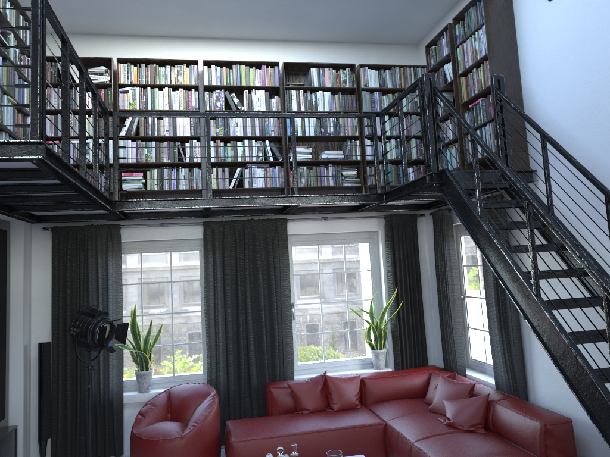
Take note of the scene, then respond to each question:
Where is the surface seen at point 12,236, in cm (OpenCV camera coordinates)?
(-291, 29, 524)

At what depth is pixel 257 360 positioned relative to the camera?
5.73 metres

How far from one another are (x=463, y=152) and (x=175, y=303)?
3455 mm

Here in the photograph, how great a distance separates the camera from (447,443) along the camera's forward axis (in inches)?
163

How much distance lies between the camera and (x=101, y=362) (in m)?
5.41

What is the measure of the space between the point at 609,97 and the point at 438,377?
3.09 m

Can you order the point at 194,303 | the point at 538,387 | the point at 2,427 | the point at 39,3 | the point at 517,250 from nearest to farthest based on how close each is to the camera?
the point at 39,3
the point at 517,250
the point at 538,387
the point at 2,427
the point at 194,303

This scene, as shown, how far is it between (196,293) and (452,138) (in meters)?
3.21

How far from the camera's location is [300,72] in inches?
249

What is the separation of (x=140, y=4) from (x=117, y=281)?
2837 millimetres

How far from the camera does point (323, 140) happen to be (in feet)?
20.2

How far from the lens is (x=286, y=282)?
5.88 metres

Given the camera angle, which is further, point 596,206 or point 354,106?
point 354,106

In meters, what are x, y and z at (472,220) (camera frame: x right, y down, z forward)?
(1.21, 0.09, 3.80)

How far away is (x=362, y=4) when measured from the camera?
554cm

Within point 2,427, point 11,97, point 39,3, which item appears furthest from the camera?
point 2,427

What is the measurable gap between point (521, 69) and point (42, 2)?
146 inches

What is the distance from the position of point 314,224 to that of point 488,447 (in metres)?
2.96

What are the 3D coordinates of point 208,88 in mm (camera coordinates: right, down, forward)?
(-1069, -1324, 5867)

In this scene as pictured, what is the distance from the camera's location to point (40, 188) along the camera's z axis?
146 inches

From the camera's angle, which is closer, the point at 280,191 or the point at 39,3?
the point at 39,3

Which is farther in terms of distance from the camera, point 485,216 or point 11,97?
point 485,216

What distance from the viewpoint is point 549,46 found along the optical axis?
421 centimetres
